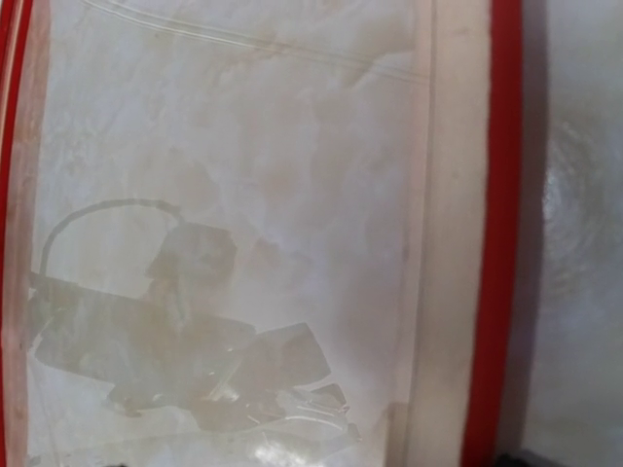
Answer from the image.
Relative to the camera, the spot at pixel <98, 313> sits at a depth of 8.1 inches.
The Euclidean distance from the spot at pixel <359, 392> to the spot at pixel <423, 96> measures 2.8 inches.
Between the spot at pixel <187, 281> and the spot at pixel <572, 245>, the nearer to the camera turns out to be the spot at pixel <572, 245>.
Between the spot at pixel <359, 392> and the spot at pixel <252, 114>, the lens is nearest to the spot at pixel <359, 392>.
